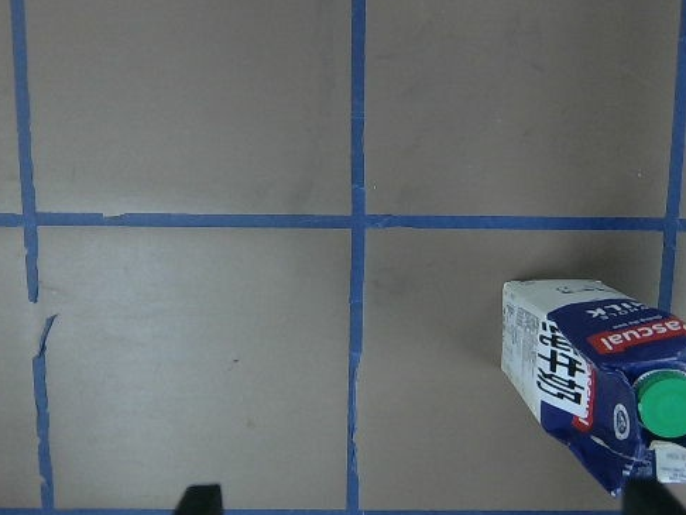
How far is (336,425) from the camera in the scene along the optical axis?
0.514 meters

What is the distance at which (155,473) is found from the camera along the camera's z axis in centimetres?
52.4

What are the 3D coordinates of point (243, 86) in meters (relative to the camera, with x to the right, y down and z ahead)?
(-0.071, -0.123, 0.475)

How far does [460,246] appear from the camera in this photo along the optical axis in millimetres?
489

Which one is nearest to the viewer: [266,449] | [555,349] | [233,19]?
[555,349]

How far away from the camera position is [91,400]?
51.6 centimetres

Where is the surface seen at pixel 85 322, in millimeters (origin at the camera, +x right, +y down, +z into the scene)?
(-195, 49, 506)

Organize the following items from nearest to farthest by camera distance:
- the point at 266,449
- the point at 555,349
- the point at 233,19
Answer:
the point at 555,349 → the point at 233,19 → the point at 266,449

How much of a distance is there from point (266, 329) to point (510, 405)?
199 mm

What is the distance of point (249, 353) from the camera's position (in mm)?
506

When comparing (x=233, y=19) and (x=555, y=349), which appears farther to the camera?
(x=233, y=19)

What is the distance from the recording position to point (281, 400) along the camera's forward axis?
0.512 m

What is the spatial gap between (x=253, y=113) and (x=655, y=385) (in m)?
0.319

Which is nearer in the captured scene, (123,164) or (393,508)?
(123,164)

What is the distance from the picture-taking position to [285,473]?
0.521 meters

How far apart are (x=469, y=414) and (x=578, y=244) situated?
155mm

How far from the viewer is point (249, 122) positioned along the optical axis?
47.9 cm

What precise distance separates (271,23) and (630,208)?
0.966 ft

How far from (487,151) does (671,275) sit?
0.558 ft

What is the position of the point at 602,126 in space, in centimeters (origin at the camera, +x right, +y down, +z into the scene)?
(18.9, -9.6, 47.2)

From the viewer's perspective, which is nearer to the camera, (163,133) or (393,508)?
(163,133)

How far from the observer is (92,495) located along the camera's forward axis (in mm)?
529

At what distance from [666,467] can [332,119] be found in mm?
309
